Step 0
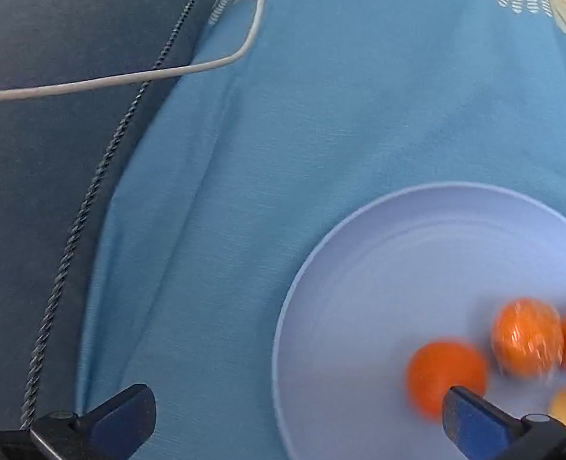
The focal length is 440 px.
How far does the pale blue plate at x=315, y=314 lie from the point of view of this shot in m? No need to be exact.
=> ~0.22 m
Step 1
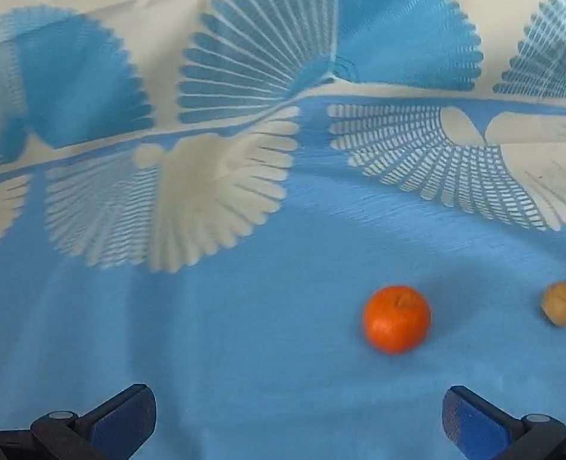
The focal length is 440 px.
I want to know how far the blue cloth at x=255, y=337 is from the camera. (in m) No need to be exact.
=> ~0.26 m
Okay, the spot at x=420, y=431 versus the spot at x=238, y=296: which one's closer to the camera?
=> The spot at x=420, y=431
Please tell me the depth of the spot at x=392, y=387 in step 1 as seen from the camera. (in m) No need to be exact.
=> ~0.22 m
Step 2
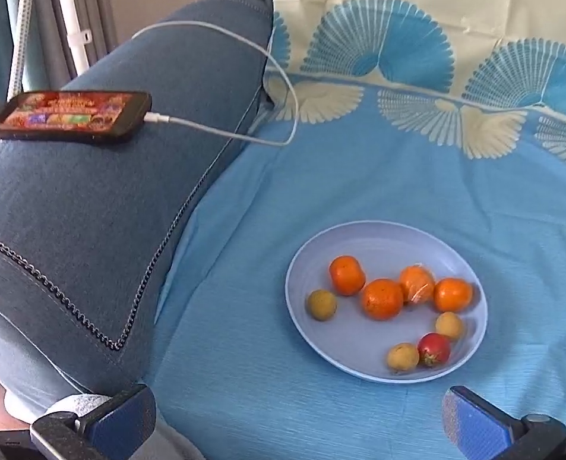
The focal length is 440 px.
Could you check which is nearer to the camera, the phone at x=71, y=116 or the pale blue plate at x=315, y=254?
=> The phone
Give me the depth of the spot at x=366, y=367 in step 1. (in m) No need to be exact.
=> ~0.24 m
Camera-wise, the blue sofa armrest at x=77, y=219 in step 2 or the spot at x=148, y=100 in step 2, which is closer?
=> The blue sofa armrest at x=77, y=219 in step 2
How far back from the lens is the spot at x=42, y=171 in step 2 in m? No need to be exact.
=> ~0.33 m
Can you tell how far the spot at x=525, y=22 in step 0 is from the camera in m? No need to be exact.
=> ~0.32 m
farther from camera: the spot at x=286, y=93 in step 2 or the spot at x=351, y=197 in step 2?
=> The spot at x=286, y=93 in step 2
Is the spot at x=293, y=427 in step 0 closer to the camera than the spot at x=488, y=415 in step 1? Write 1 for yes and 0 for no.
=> 0
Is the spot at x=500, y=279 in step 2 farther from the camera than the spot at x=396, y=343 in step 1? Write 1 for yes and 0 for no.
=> 1
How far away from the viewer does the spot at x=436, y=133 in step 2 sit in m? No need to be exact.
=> ~0.66 m
